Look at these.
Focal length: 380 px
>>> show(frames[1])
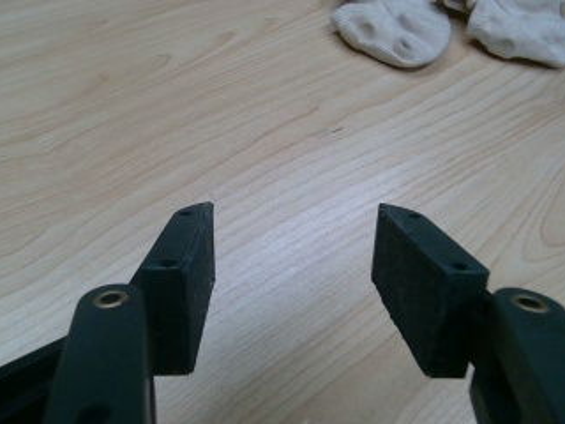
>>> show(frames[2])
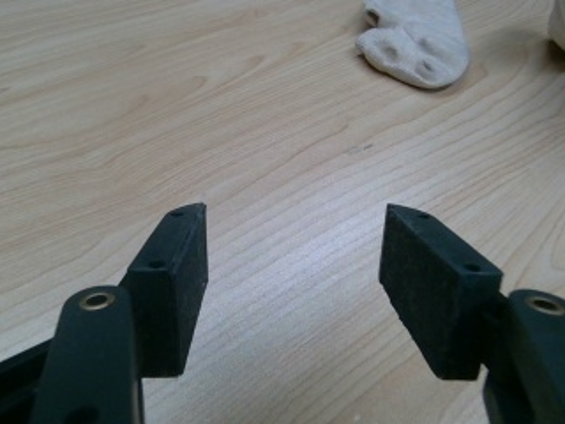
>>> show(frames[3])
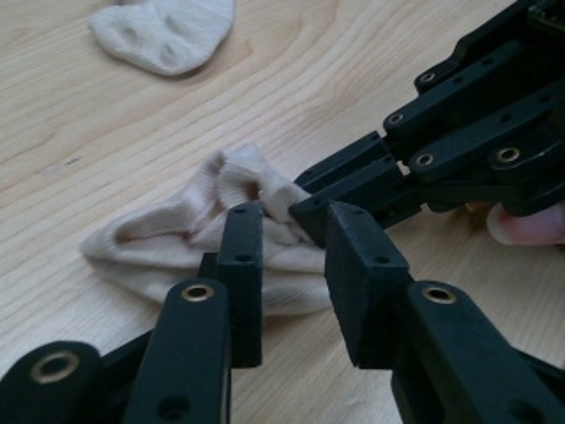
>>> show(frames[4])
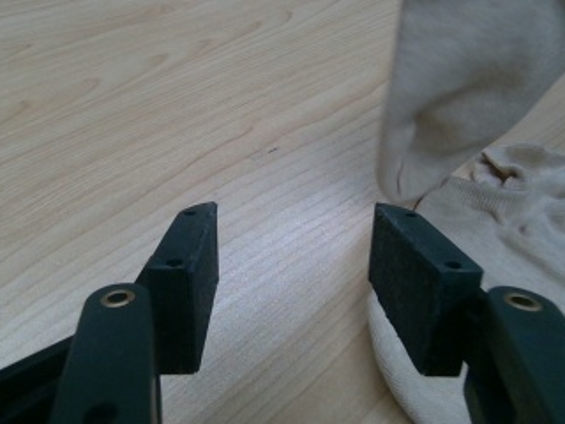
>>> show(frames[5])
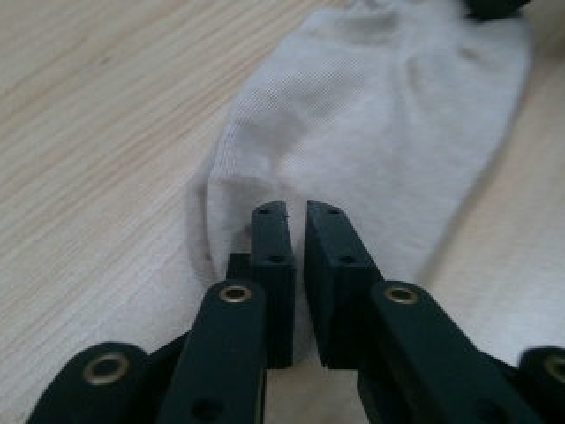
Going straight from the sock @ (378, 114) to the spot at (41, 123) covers 13.7 cm.
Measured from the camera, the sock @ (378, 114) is 14.1 cm away.
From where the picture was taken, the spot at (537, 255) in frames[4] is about 18.3 cm away.
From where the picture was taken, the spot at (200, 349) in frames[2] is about 15.0 cm away.
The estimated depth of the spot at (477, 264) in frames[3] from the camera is 16.7 cm.
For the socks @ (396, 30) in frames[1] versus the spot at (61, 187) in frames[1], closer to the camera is the spot at (61, 187) in frames[1].
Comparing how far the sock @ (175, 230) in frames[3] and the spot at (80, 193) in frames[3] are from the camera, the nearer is the sock @ (175, 230) in frames[3].
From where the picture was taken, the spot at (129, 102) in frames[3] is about 19.6 cm away.
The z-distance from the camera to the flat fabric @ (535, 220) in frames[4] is 19.7 cm.
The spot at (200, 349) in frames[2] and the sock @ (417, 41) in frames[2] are 25.7 cm apart.
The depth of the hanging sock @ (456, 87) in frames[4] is 15.1 cm.
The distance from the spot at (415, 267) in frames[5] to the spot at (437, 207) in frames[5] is 2.1 cm.
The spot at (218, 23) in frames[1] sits 27.1 cm from the camera.
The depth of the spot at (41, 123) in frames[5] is 15.4 cm.
